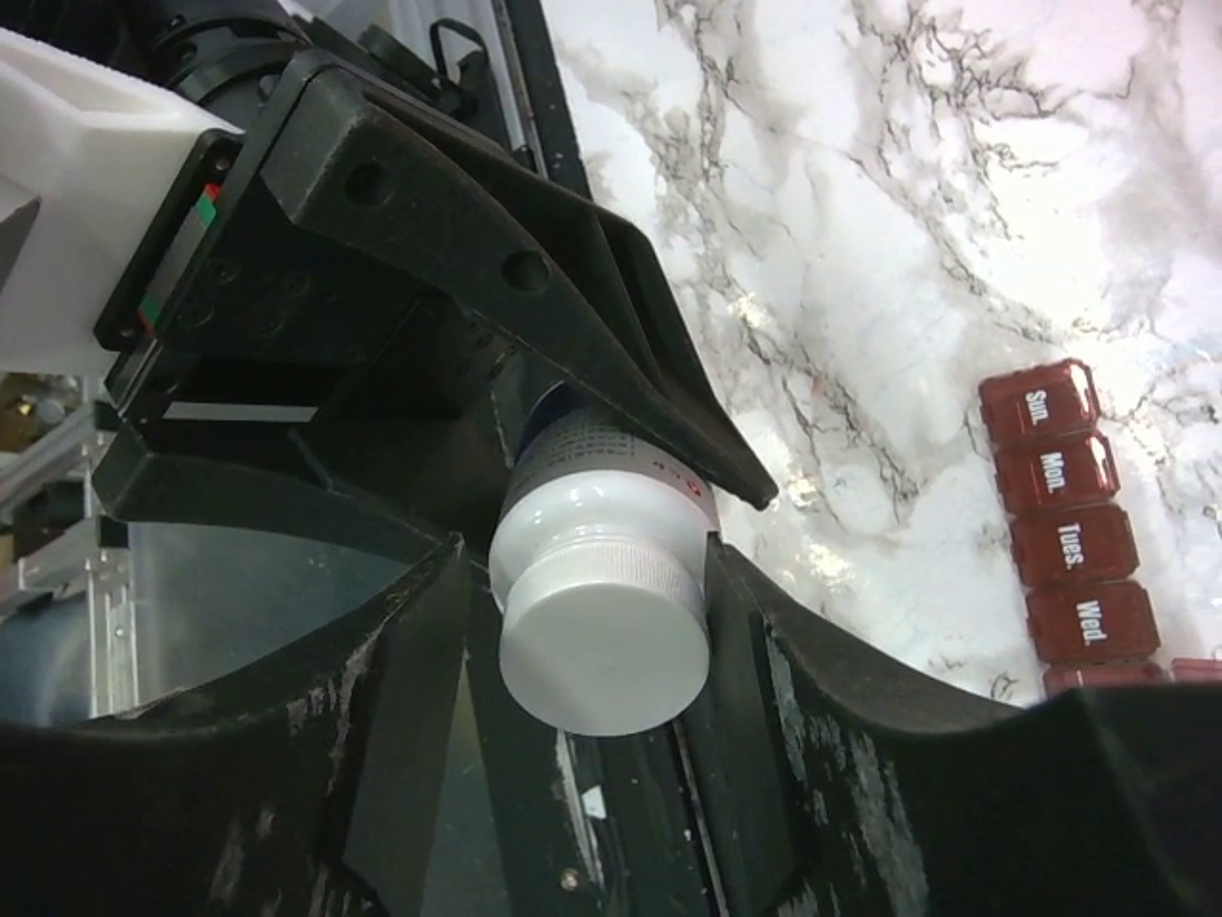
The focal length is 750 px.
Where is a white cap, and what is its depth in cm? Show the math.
Location: (602, 650)
Opposite edges: (503, 639), (707, 639)
Size in the image = 707 - 503 = 204 px
Real size ≈ 3.7 cm
Distance from the camera = focal length × real size / size in the image = 750 × 3.7 / 204 = 13.6 cm
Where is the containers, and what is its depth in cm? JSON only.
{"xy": [1070, 535], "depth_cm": 28.0}
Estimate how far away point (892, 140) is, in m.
0.359
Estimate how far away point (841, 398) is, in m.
0.356
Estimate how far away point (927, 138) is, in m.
0.351
